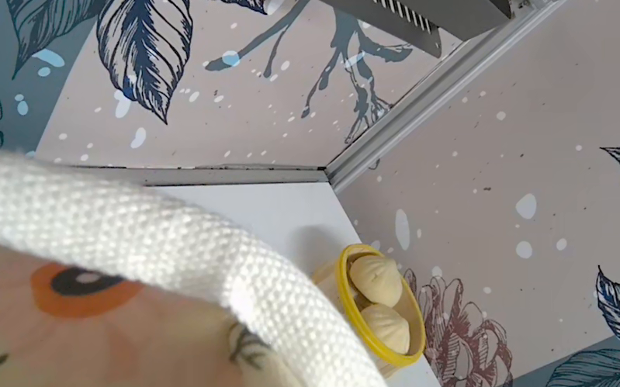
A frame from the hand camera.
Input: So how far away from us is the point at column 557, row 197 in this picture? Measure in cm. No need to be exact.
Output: 79 centimeters
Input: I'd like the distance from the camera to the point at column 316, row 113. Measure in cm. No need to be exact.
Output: 79 centimeters
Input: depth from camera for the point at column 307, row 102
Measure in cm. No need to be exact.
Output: 75 centimeters
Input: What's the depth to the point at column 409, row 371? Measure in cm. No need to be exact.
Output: 77 centimeters
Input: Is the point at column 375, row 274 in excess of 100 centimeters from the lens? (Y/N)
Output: N
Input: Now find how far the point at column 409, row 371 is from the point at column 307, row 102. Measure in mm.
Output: 396 millimeters
